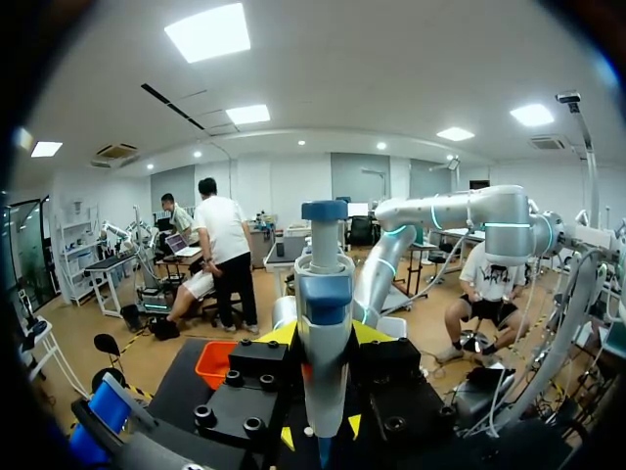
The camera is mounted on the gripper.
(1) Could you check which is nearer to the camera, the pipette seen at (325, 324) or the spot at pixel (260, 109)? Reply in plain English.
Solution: The pipette seen at (325, 324), by the look of it.
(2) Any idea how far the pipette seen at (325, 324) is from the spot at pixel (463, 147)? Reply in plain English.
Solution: 18.3 ft or so.
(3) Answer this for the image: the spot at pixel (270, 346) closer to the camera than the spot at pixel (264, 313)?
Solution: yep
